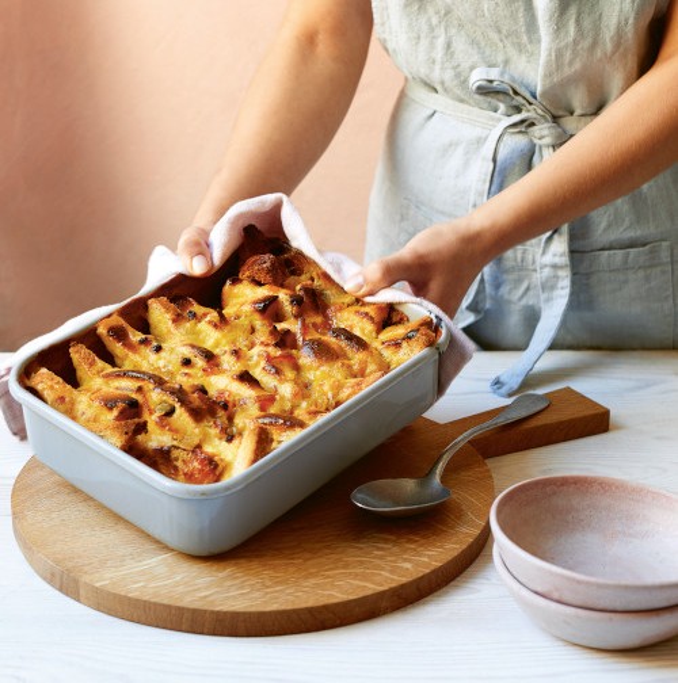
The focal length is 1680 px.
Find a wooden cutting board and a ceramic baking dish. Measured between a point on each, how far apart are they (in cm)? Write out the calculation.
Wooden cutting board: at (289, 550), depth ~ 117.7 cm
Ceramic baking dish: at (237, 492), depth ~ 112.0 cm
Gap in the image plane ~ 5.7 cm
Depth gap = 117.7 - 112.0 = 5.7 cm
Distance = sqrt(gap in the image plane**2 + depth gap**2) = sqrt(5.7**2 + 5.7**2) = 8.1 cm
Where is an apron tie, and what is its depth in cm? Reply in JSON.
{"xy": [482, 190], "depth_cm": 160.8}
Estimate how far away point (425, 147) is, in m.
1.671
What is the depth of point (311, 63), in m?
1.652
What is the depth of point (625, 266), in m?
1.614
